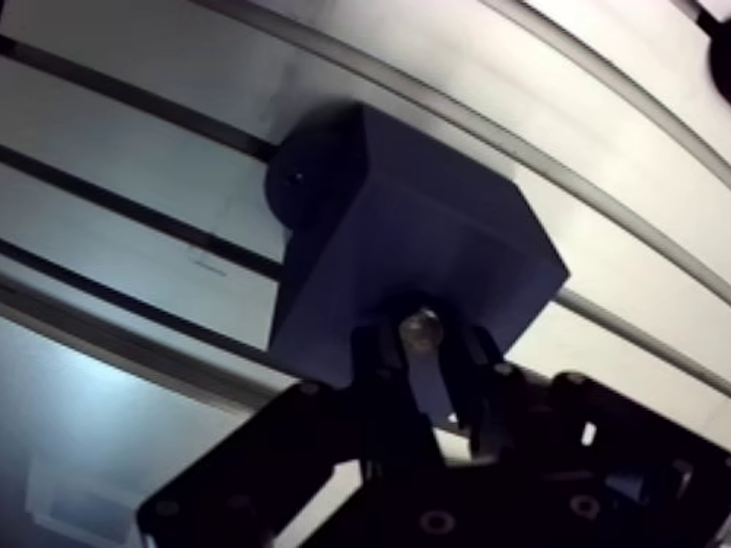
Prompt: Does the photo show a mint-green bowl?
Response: nope

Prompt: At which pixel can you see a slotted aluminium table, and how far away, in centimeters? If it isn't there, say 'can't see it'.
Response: x=667, y=204, 24.3 cm

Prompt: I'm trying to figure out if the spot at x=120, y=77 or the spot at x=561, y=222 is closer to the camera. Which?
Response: spot at x=120, y=77

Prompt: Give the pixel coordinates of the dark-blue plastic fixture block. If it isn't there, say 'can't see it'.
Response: x=413, y=241

